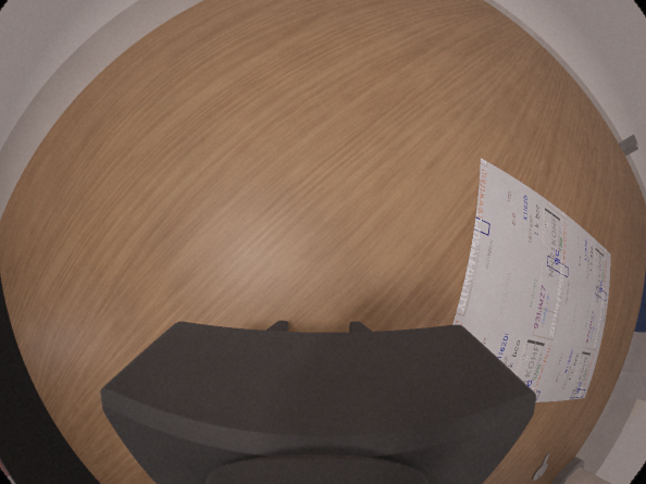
Of the two, the spot at pixel (133,256) and the spot at pixel (263,34), which is closest to the camera?
[1] the spot at pixel (263,34) [2] the spot at pixel (133,256)
2
In this picture, how far from the camera is the spot at pixel (475,178)?
[1] 7 inches [2] 2 inches [3] 4 inches
1
Tell me how far into the scene the spot at pixel (578,200) sits, measured from the camera.
[1] 5 inches [2] 7 inches [3] 20 inches [4] 12 inches
2
Checking: how far is the spot at pixel (197,39) from my camera right now?
[1] 5 inches [2] 8 inches
2
Need depth of the spot at pixel (560,184) from the camera.
[1] 7 inches [2] 5 inches
1
Is the separation between the spot at pixel (286,83) and the camera under 10 inches?
[1] No [2] Yes
2
